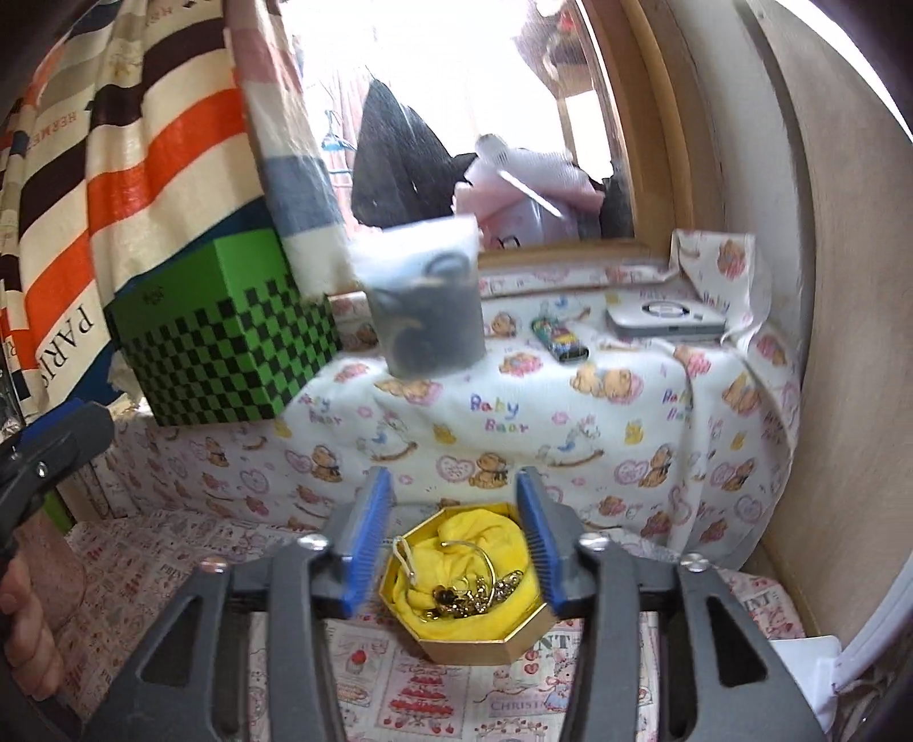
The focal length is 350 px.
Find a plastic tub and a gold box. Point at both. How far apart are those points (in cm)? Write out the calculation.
Plastic tub: at (416, 274), depth ≈ 20.8 cm
Gold box: at (537, 622), depth ≈ 16.6 cm
Offset in the image plane ≈ 21.9 cm
Depth offset = 20.8 - 16.6 = 4.2 cm
Straight-line distance = √(offset in the image plane² + depth offset²) = √(21.9² + 4.2²) = 22.3 cm
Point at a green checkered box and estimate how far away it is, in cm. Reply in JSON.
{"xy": [220, 338], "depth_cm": 20.1}
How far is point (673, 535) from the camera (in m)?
0.23
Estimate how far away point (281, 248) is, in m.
0.24
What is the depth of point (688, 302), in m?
0.25
